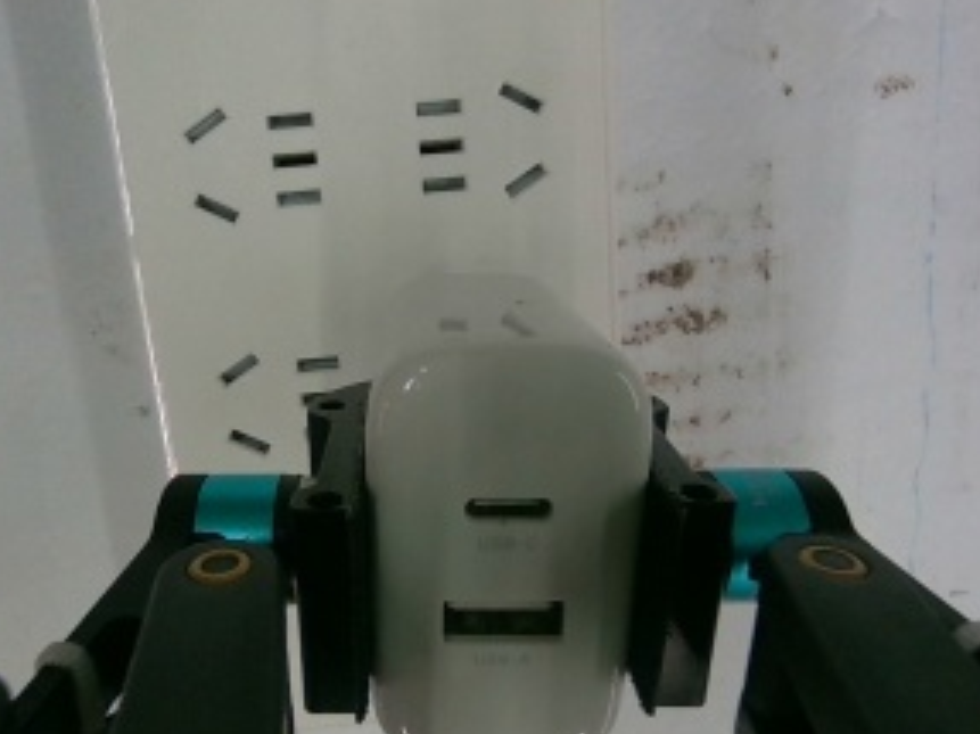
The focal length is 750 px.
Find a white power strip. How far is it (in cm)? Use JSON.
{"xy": [363, 128], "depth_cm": 12.6}
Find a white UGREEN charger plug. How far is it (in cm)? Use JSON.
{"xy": [510, 428], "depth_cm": 7.9}
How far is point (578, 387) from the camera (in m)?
0.078
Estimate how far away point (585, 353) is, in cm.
7.7
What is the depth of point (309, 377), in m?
0.135
